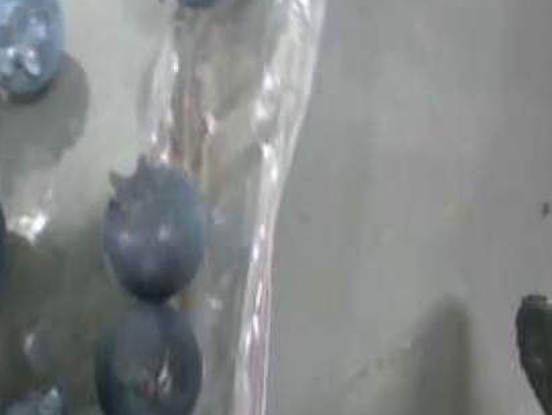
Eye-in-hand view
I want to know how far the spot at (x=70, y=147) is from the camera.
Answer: It's about 0.141m away.
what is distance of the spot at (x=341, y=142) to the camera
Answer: About 0.160m from the camera.
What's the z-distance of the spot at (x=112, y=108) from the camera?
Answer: The depth is 0.145m.
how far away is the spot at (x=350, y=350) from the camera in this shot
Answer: Close to 0.143m.
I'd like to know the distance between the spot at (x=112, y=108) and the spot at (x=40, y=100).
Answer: Estimated: 0.016m.
